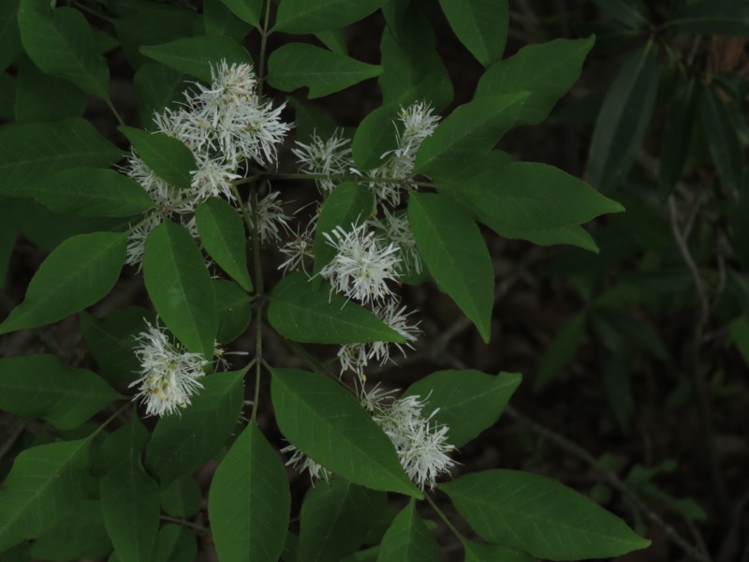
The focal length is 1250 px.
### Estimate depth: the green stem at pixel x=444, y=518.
48.9 centimeters.

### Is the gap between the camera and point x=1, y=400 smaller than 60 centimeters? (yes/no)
Yes.

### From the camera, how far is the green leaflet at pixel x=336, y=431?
44.2 centimeters.

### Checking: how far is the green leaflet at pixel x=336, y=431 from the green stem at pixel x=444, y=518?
7.4 centimeters.

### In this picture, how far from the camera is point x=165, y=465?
46.0 centimeters.

